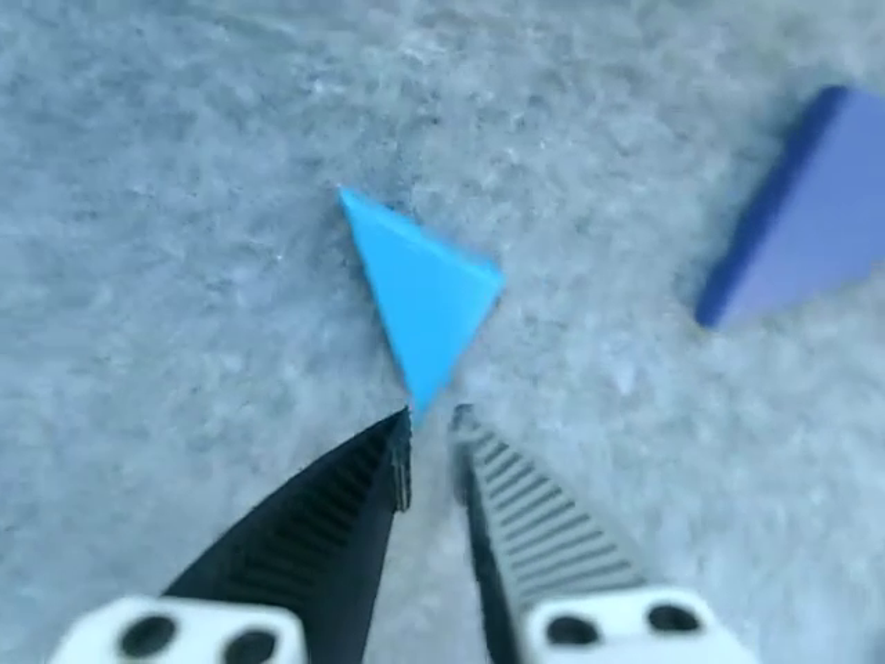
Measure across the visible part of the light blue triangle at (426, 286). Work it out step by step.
Real span ≈ 2.4 cm
Edge pixels: (377, 303), (492, 264)
Apparent span = sqrt((492 - 377)^2 + (303 - 264)^2) = 121 px
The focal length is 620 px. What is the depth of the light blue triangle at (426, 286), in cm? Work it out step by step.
Depth = focal length * real span / apparent span = 620 * 2.4 / 121 = 12.3 cm
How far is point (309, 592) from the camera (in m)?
0.08
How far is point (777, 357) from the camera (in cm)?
12.9
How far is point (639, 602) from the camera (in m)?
0.08
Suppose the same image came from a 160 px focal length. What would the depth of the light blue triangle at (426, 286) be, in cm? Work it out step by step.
Depth = focal length * real span / apparent span = 160 * 2.4 / 121 = 3.2 cm
